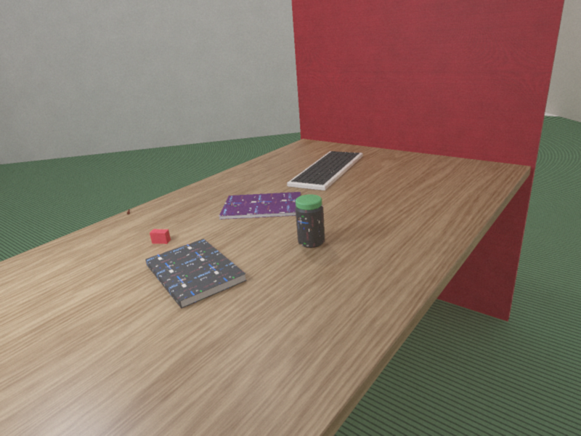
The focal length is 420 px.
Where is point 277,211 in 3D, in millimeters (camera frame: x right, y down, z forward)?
(-37, -19, 1150)

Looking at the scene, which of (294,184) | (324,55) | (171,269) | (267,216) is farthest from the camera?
(324,55)

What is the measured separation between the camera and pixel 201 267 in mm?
896

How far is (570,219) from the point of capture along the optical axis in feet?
7.52

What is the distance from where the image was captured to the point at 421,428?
3.977 ft

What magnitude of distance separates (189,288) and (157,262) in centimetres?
14.5

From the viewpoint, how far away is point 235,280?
85.2 centimetres

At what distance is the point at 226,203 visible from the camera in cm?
123.1

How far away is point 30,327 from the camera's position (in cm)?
77.9

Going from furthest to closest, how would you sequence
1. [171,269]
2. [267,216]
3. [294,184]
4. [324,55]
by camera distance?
[324,55] → [294,184] → [267,216] → [171,269]

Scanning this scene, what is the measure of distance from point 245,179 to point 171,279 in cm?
63.4

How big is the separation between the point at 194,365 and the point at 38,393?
231mm

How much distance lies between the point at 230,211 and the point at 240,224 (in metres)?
0.08

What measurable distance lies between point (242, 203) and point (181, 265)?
35.8cm

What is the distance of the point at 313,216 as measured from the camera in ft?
3.05

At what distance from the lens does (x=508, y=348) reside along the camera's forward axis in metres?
1.47

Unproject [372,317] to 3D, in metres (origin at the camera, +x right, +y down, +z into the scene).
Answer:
(0.142, 0.172, 0.729)

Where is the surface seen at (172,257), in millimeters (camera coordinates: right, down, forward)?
(-264, 88, 943)

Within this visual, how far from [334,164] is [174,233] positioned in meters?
0.62

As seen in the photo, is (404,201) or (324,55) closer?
(404,201)

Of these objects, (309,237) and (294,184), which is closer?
(309,237)

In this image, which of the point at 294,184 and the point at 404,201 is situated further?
the point at 294,184

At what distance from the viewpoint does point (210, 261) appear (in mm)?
913
